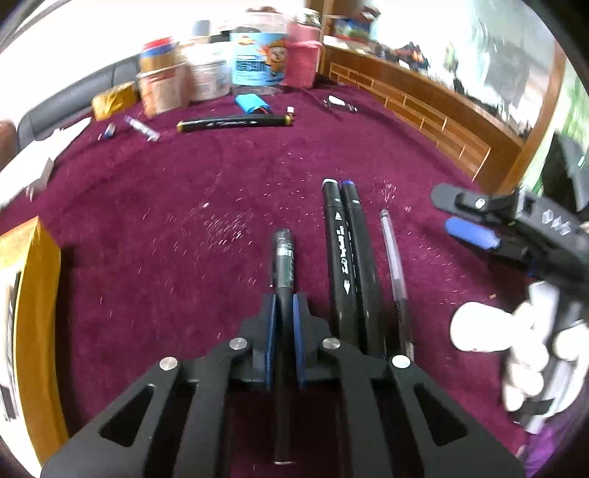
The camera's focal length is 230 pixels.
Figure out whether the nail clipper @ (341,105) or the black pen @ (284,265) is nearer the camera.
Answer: black pen
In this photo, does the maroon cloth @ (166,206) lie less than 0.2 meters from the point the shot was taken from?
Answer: Yes
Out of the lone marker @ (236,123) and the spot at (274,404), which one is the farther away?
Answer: lone marker @ (236,123)
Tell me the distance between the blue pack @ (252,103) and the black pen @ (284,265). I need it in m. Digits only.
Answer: 0.265
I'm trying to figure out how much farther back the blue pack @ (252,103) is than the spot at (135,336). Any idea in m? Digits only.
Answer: 0.177
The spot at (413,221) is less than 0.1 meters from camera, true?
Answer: No
